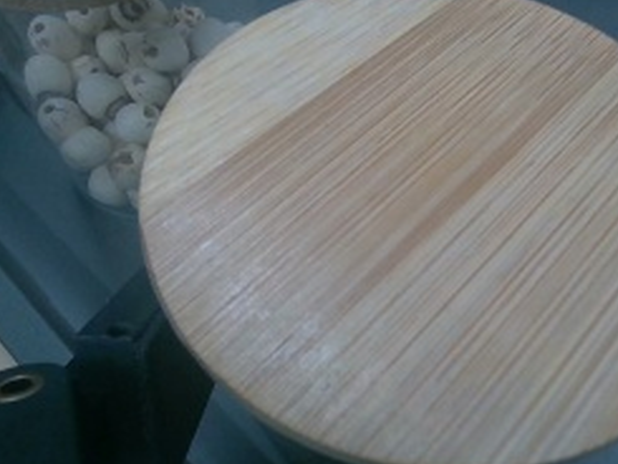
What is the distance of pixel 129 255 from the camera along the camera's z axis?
5.73 inches

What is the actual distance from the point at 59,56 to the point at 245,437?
8.0 centimetres

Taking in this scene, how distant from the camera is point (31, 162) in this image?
162mm

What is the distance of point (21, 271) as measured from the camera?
0.140 metres

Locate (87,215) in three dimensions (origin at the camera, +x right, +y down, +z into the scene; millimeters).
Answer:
(-59, -4, 152)

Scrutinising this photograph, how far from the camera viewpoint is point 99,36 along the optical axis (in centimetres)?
10.6

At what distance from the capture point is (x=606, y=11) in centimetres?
18.3

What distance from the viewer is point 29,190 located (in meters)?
0.157

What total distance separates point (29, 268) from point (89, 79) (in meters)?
0.057

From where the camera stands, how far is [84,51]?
0.357 ft

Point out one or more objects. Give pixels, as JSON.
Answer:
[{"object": "round wooden lid", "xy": [442, 215]}]

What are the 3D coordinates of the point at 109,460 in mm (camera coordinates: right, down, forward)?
(-26, 30, 74)

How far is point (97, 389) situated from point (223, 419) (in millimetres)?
34

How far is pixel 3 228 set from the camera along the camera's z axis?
15.1 cm
